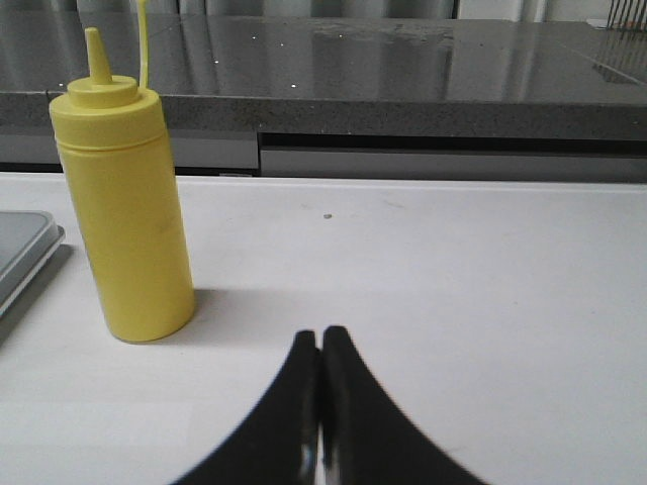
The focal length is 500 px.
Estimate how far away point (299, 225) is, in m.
0.488
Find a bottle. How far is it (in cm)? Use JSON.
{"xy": [108, 123], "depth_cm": 27.0}
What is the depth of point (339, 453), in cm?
7.9
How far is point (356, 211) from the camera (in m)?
0.513
